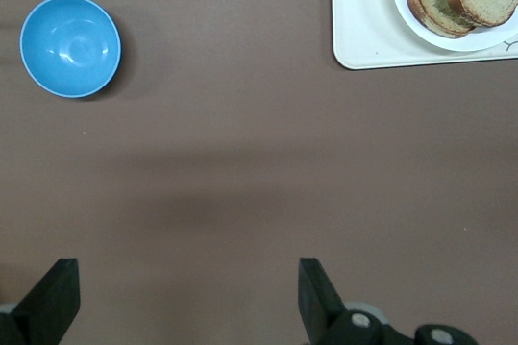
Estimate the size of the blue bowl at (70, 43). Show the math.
True size: about 13.3 cm
Opposite edges: (33, 9), (107, 82)
Apparent size = sqrt((107 - 33)^2 + (82 - 9)^2) = 104 px
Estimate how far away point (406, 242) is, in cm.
58.9
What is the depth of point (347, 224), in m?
0.584
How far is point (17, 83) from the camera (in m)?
0.551
